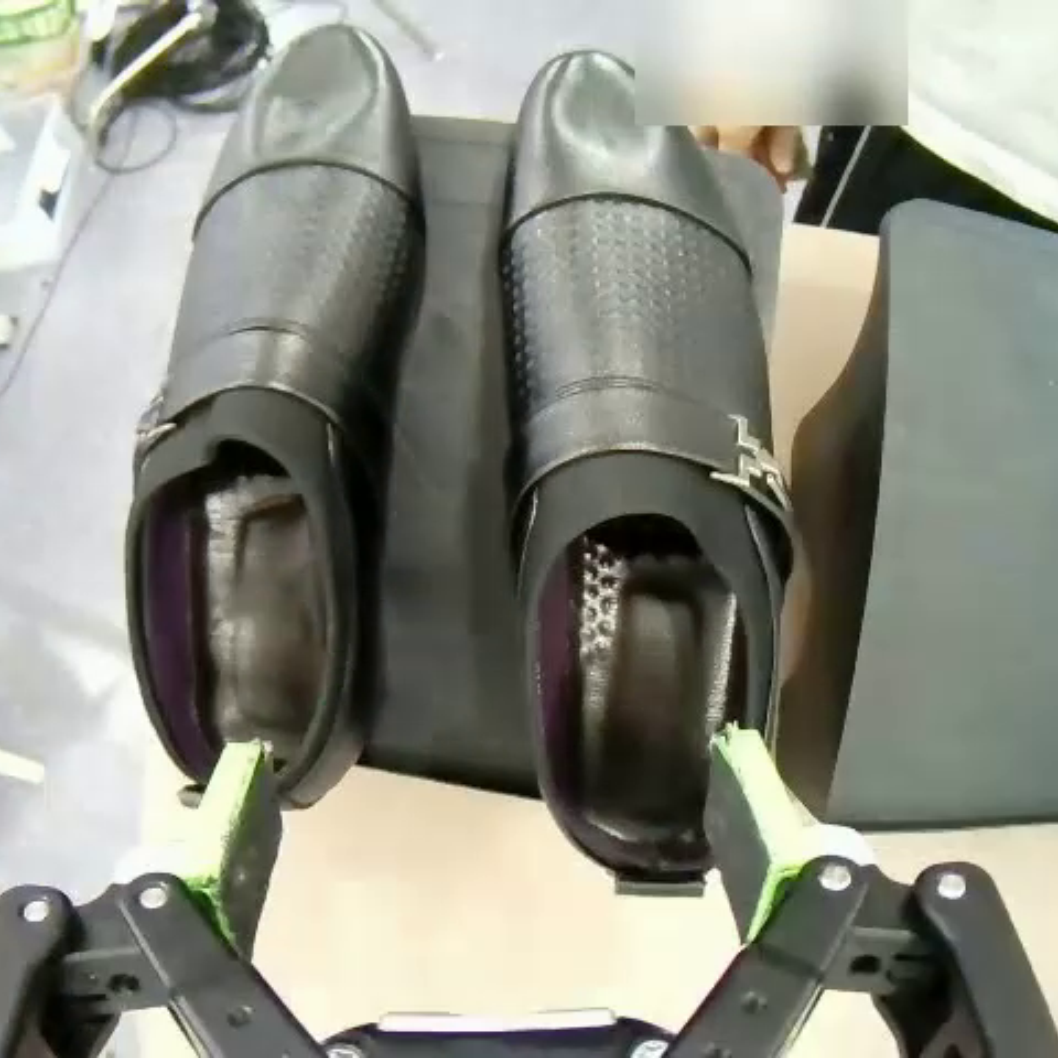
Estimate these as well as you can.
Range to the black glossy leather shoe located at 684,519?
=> 19.0cm
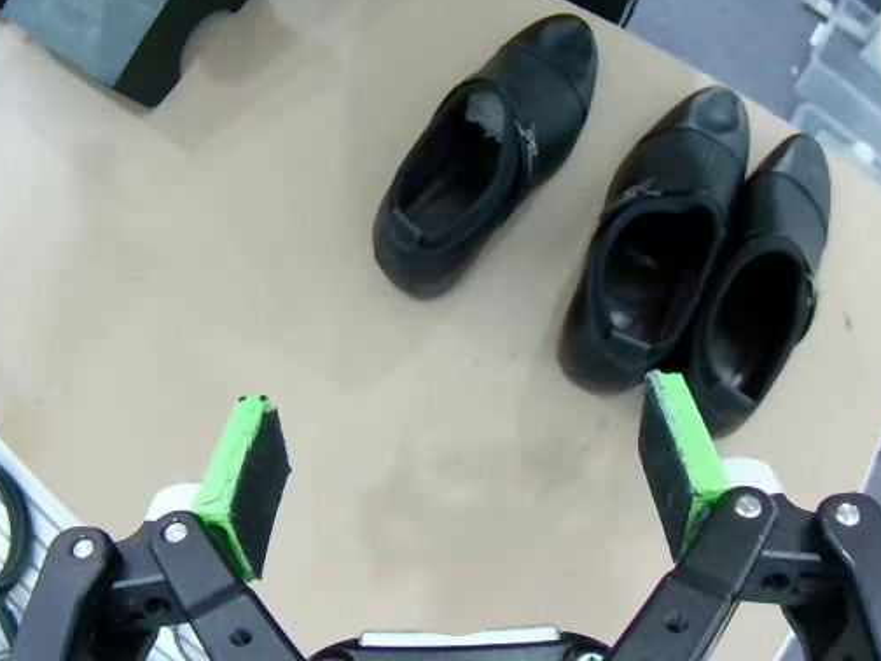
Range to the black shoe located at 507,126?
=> 40.3cm
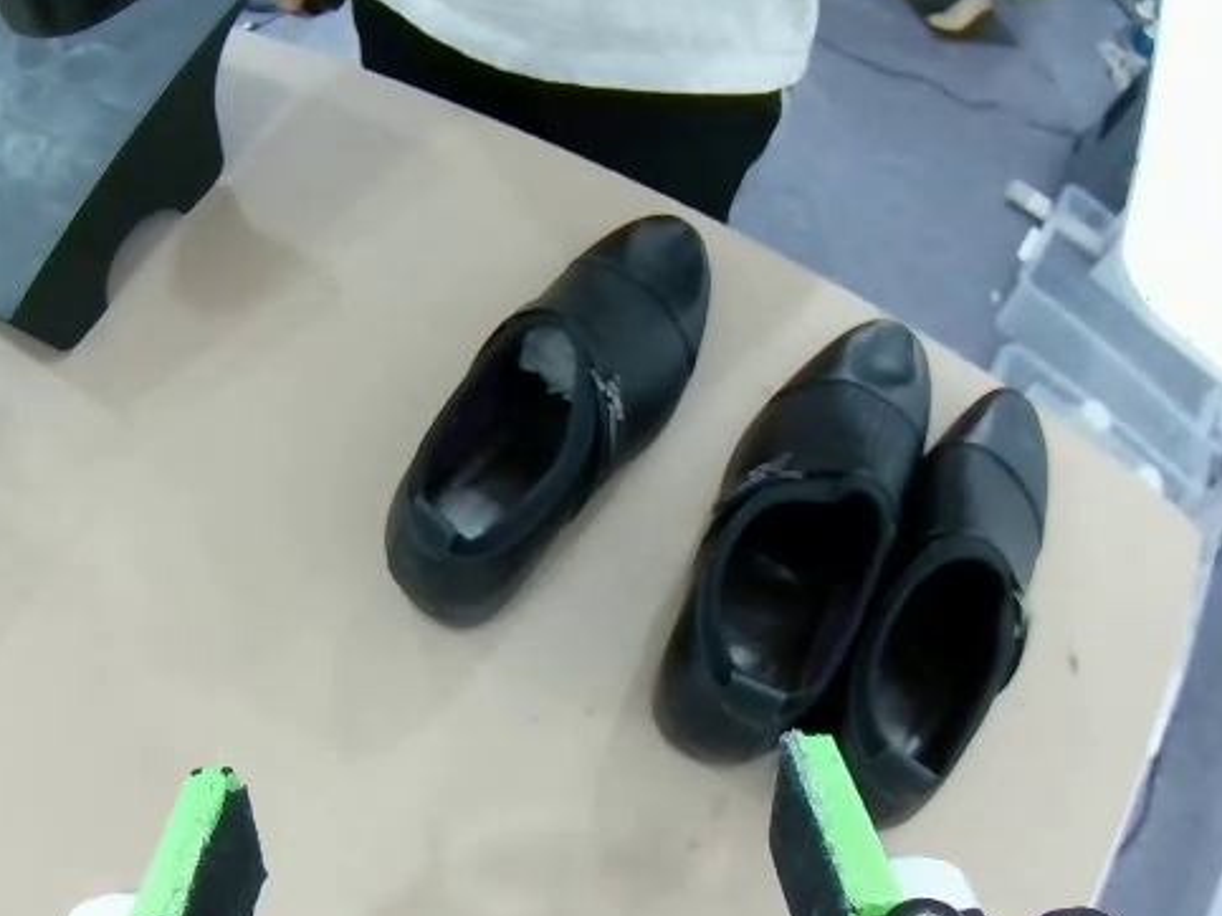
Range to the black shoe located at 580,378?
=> 40.5cm
